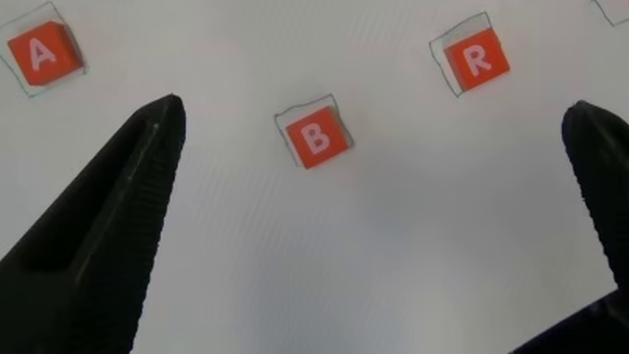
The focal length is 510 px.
Depth reading at the spot at (426,16)?
A: 58.6 centimeters
B: 31.0 centimeters
C: 16.4 centimeters
D: 110.7 centimeters

B

Tell me the distance from the viewpoint to the spot at (191,239).
A: 15.9 centimeters
B: 33.3 centimeters

B

Tell me how far into the scene the spot at (141,55) sits, measured from the camera.
A: 15.7 centimeters
B: 31.6 centimeters

B

